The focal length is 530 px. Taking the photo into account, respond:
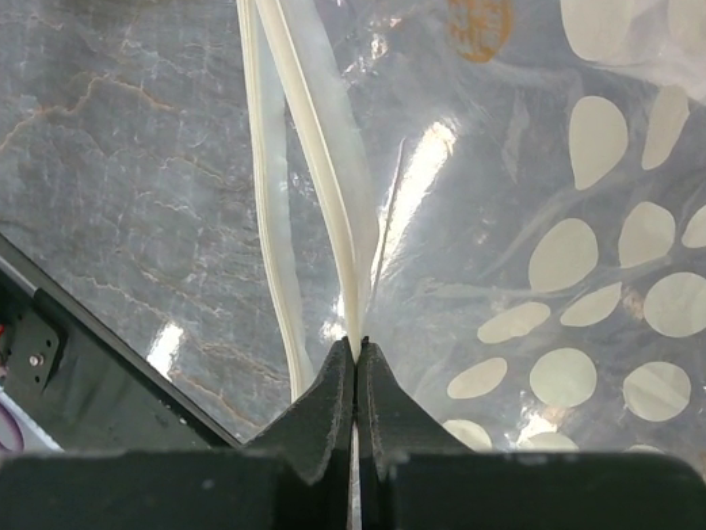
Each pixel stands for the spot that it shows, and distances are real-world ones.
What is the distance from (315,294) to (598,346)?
170 mm

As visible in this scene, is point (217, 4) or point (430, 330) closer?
point (430, 330)

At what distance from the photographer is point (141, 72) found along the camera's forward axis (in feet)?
1.25

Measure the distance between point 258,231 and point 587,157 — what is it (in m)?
0.20

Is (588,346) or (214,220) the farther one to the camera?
(214,220)

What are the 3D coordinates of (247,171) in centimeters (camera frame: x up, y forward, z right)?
(6.1, 35.4, -7.0)

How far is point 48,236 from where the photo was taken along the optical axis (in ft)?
1.47

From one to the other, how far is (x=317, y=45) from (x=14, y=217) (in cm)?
32.6

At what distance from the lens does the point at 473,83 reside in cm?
27.5

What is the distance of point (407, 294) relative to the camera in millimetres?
305

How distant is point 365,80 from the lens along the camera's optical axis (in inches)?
11.79

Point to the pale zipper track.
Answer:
[320,172]

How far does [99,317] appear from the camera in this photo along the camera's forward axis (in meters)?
0.43

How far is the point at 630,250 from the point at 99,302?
1.264 feet

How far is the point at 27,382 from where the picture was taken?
473 mm

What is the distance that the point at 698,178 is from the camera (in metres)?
0.24

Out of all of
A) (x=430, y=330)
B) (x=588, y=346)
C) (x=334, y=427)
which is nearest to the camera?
(x=334, y=427)

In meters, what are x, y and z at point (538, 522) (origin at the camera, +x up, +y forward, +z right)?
(-0.015, 0.031, 0.011)
